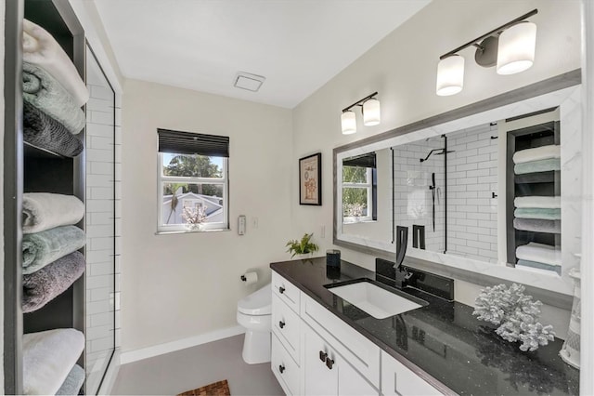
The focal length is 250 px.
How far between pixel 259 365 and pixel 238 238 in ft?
3.66

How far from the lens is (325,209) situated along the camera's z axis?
2264mm

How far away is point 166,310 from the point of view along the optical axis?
2281 millimetres

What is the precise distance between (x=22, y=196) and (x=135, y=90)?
1903mm

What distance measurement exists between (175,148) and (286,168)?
1.10 meters

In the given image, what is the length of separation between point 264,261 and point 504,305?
2.12 m

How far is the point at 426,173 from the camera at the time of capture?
1.39m

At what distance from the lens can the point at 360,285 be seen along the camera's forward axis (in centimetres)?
158

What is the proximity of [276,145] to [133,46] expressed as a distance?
1.43 m

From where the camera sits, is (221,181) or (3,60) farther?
(221,181)

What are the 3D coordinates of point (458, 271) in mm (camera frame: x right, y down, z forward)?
(770, 351, 1212)

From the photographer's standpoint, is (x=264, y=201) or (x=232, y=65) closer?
(x=232, y=65)

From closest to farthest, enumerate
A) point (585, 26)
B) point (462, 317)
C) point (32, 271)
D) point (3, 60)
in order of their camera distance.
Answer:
point (585, 26), point (3, 60), point (32, 271), point (462, 317)

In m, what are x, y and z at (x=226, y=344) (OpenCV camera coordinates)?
(-0.66, 1.38, 2.40)

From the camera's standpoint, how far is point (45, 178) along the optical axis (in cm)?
109

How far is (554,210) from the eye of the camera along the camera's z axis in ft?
2.99

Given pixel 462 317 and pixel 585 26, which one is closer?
pixel 585 26

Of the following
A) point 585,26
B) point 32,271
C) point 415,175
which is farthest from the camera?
point 415,175

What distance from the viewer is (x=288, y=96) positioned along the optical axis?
251 cm

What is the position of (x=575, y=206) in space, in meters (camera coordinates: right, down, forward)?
(0.92, 0.03, 0.84)

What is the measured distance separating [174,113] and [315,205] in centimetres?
152

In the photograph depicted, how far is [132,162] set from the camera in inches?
84.7

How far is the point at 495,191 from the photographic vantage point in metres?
1.10
